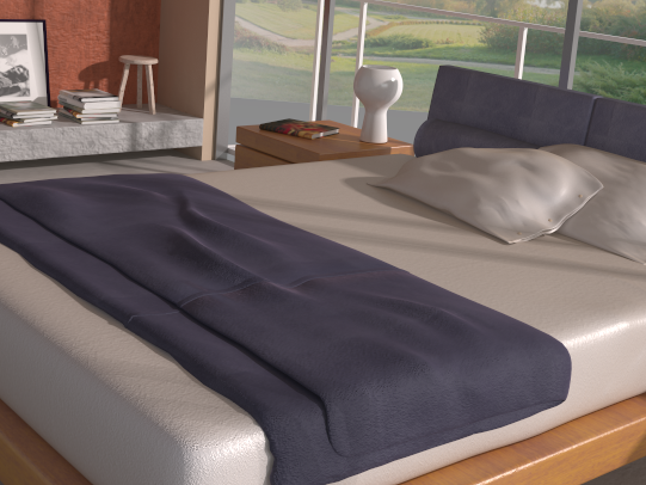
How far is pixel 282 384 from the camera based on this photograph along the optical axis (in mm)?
2199

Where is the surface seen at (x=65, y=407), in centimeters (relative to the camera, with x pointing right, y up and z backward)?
(-54, -35, -229)

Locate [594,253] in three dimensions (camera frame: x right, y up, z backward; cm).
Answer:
(85, -4, -330)

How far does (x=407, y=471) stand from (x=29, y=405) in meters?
0.86

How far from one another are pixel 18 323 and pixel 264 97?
2140 cm

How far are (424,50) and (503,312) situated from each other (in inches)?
829

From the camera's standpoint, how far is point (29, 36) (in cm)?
637

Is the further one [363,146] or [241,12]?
[241,12]

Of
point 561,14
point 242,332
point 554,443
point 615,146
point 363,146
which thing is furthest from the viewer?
point 561,14

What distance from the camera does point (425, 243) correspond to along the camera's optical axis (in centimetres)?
328

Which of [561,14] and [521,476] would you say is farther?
[561,14]

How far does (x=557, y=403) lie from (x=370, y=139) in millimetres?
2365

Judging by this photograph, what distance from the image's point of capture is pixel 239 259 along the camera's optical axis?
9.48ft

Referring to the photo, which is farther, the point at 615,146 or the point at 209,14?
the point at 209,14

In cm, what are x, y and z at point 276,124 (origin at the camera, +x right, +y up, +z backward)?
(-22, 55, -489)

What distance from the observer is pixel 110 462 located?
2.16 meters

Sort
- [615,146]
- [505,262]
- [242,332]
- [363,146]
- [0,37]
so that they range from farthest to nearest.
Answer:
[0,37], [363,146], [615,146], [505,262], [242,332]

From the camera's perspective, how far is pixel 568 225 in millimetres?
3468

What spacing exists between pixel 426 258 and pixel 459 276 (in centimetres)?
17

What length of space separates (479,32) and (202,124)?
57.2ft

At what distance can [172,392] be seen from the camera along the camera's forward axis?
2.15 m

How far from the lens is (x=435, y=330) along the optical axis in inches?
97.9

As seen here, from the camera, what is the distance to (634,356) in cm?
281
